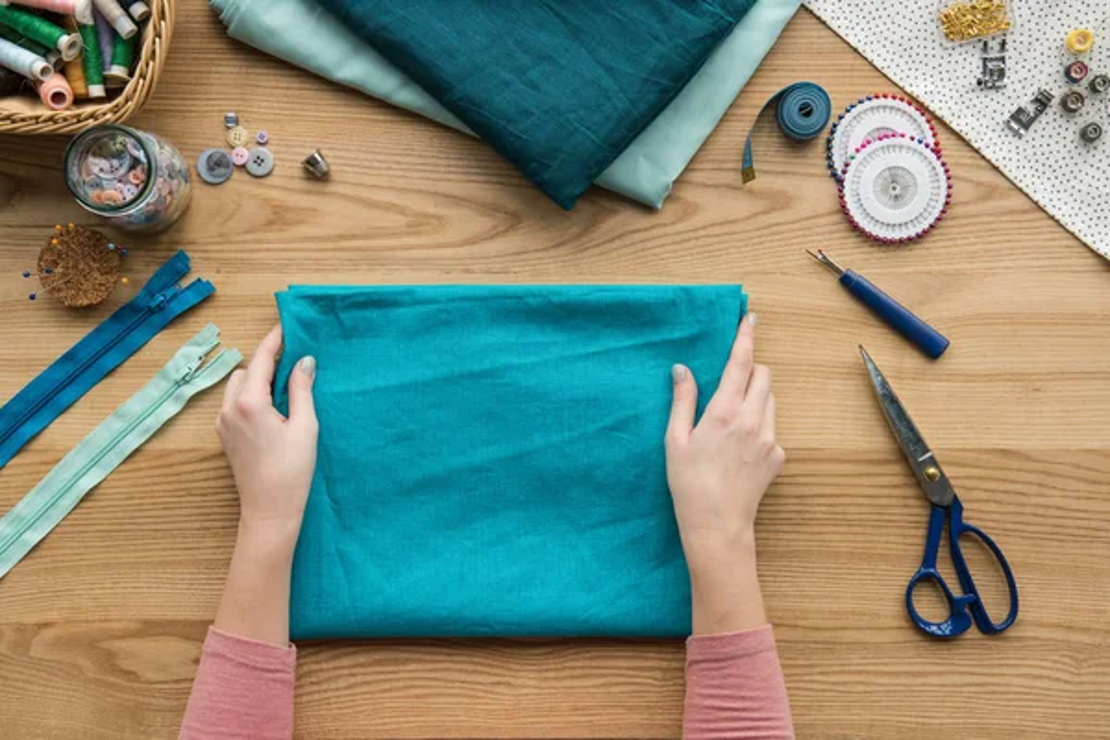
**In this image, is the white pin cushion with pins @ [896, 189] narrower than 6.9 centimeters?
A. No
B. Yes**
A

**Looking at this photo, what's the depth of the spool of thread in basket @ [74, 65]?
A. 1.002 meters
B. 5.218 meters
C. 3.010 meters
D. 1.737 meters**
A

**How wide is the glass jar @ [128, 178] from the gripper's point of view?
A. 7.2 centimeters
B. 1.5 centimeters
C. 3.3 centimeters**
A

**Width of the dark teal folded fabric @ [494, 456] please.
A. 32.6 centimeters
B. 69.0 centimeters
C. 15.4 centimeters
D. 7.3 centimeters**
A

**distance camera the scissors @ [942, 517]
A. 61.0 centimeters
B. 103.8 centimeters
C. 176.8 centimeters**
B

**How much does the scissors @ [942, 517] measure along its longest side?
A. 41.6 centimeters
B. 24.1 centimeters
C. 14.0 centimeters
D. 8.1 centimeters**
B

